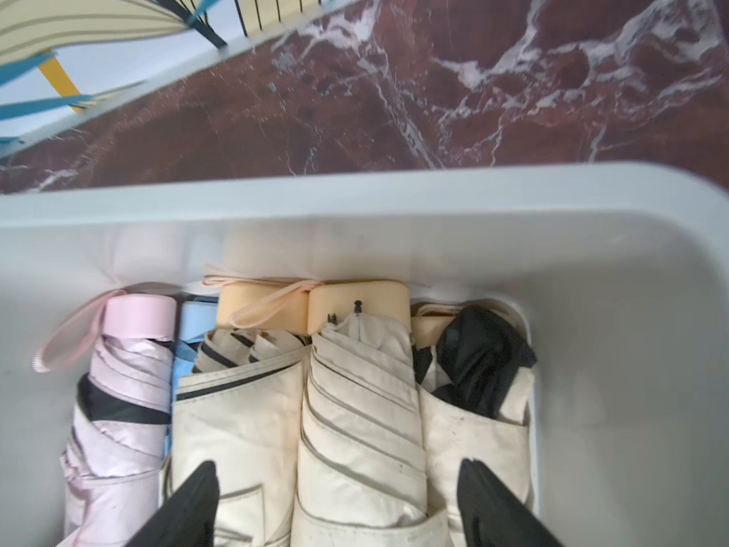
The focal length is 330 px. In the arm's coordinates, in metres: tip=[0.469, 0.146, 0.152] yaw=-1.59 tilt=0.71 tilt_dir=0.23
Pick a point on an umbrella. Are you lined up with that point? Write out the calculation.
Umbrella: at (365, 535)
Going straight down, the gripper lands at: (364, 443)
Error right in the picture ≈ 0.001 m
Error up in the picture ≈ -0.031 m
Picture right, in the arm's axes = (cos(yaw), sin(yaw)) = (cos(-1.59), sin(-1.59)) = (-0.019, -1.000)
Picture up, in the arm's axes = (-sin(yaw), cos(yaw)) = (1.000, -0.019)
Move = error right * picture right + error up * picture up = 0.001 * (-0.019, -1.000) + (-0.031) * (1.000, -0.019) = (-0.031, 0.000) m
Goal = tip + move = (0.469, 0.146) + (-0.031, 0.000) = (0.438, 0.146) m
Distance to move = sqrt((-0.031)^2 + 0.000^2) = 0.031 m
Lined up (within 0.02 m)? 0.031 >= 0.02, so no
